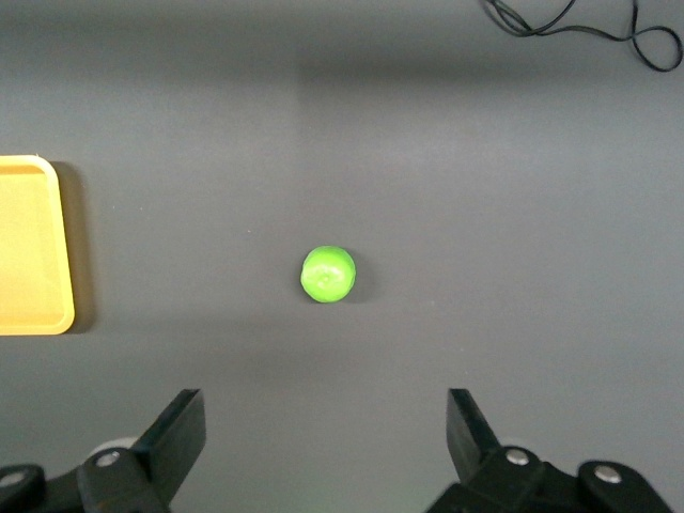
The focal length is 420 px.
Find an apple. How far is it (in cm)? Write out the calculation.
Pixel: (328, 274)
Opposite edges: (300, 274), (356, 274)
Apparent size = 356 - 300 = 56 px
Actual size ≈ 7.5 cm
Depth = focal length × actual size / apparent size = 420 × 7.5 / 56 = 56.2 cm
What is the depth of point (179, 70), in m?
0.59
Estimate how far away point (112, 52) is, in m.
0.59
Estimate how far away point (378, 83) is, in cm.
57.8
